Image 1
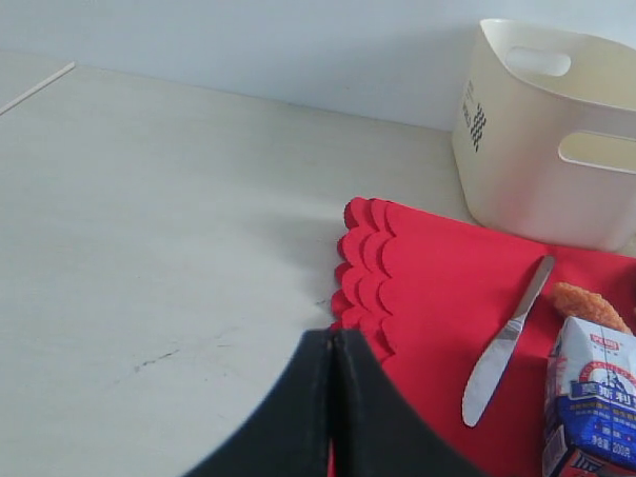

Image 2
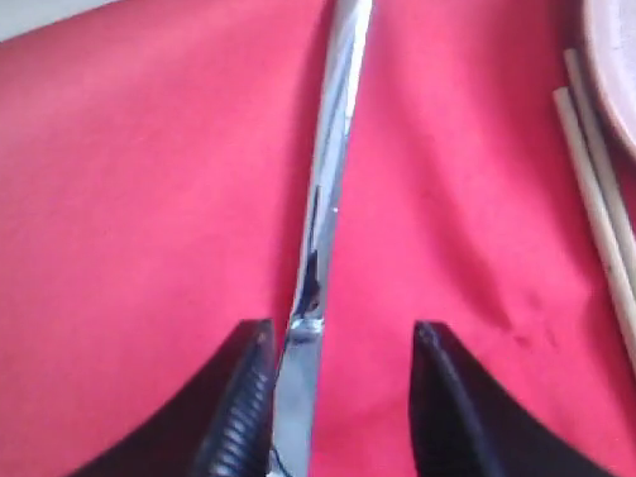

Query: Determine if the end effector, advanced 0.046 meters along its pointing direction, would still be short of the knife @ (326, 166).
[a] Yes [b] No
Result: a
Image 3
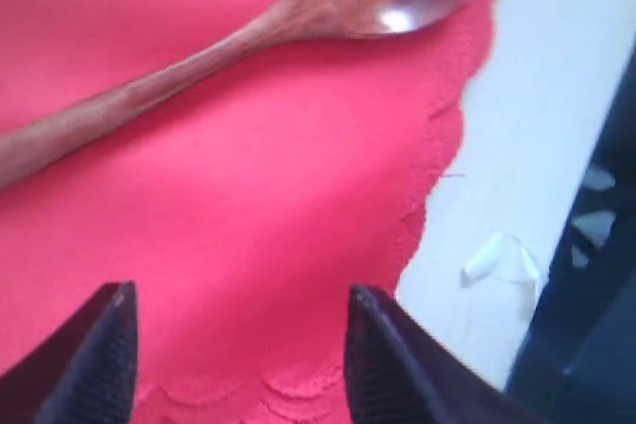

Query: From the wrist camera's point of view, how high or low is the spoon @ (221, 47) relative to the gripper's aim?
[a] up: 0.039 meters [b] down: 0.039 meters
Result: a
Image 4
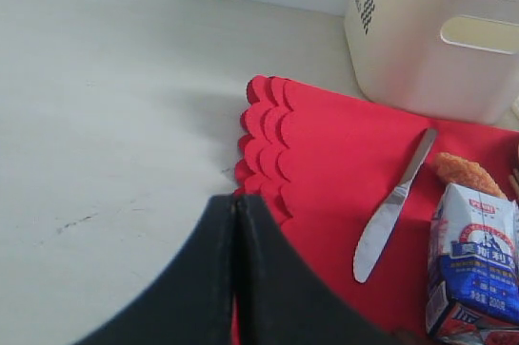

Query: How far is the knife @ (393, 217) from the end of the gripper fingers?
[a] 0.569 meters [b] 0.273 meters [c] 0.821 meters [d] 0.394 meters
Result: b
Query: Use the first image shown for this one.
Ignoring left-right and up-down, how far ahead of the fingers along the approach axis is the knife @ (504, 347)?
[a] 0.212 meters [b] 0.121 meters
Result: a
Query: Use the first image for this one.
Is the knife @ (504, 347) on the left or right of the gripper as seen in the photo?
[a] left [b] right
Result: b
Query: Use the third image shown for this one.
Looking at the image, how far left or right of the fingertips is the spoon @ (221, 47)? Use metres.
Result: left: 0.008 meters
